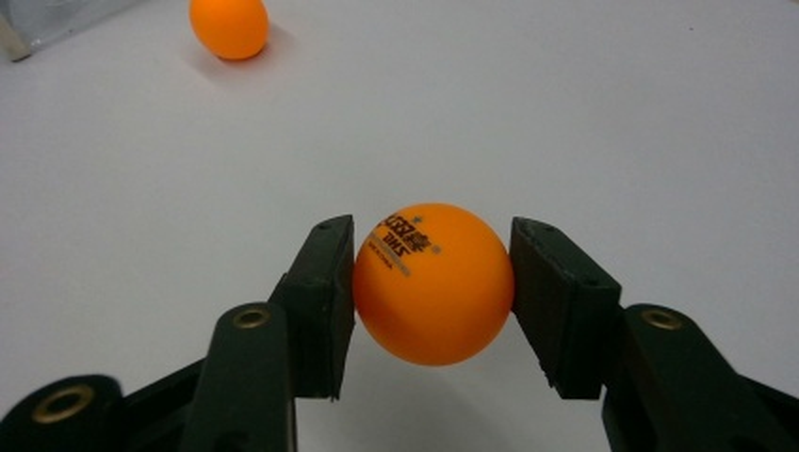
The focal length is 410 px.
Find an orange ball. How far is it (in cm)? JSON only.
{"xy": [434, 270], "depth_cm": 7.1}
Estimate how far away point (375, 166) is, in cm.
19.6
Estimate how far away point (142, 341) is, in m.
0.155
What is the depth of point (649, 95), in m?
0.223
